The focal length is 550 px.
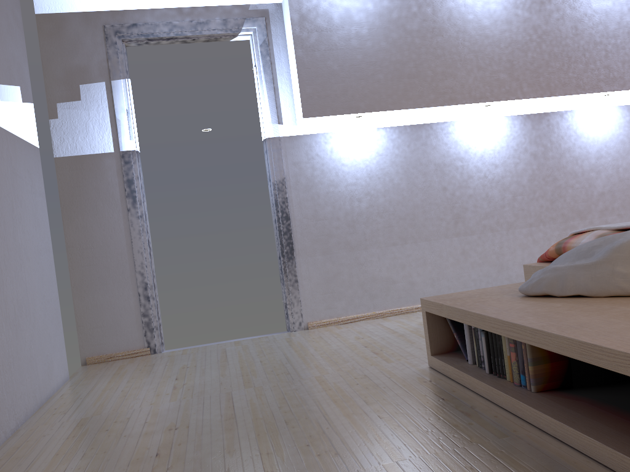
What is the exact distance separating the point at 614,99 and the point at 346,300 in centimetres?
256

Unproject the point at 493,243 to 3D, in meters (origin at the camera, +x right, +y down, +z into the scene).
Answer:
(1.28, 0.06, 3.94)

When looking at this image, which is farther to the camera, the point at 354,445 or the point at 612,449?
the point at 354,445

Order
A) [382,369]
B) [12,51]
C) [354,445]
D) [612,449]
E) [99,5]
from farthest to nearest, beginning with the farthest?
[99,5], [12,51], [382,369], [354,445], [612,449]

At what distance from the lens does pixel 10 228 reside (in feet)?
8.05

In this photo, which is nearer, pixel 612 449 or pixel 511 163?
pixel 612 449

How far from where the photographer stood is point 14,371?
2.29 m

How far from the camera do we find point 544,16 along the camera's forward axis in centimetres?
379

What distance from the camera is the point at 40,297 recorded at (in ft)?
9.05

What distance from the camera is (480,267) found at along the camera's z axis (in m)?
3.91

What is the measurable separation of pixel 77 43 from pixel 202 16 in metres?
0.80

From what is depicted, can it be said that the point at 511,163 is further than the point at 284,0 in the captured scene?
Yes

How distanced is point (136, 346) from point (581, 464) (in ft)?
9.11

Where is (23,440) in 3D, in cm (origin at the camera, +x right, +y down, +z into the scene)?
(-112, 79, 210)

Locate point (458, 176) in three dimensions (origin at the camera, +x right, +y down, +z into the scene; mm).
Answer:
(1021, -424, 3893)

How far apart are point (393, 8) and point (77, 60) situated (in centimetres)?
205

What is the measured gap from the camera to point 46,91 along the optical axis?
339 centimetres

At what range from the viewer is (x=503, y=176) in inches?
156

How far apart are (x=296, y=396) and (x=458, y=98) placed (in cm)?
237

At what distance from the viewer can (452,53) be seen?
3.66 metres

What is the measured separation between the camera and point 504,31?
3730 mm

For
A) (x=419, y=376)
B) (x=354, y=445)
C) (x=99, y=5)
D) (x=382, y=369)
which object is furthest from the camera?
(x=99, y=5)

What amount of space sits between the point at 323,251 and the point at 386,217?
1.64ft
